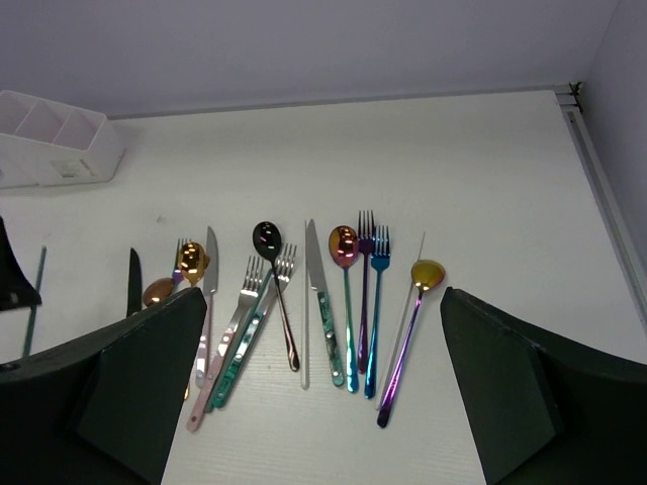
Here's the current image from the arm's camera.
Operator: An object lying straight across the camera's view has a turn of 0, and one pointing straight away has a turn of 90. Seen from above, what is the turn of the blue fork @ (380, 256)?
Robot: 84°
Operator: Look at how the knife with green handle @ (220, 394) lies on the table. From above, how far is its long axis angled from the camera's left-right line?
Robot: 69°
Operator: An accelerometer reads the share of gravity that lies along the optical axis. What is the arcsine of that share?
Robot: 54°
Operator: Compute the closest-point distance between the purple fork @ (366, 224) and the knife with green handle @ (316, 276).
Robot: 17 mm
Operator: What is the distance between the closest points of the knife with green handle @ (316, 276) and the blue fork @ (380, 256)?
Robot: 22 mm
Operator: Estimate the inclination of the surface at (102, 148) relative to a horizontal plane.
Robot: 88°
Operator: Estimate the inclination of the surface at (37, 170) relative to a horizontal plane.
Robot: 87°
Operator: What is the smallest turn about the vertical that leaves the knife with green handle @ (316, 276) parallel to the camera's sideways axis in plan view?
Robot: 81°
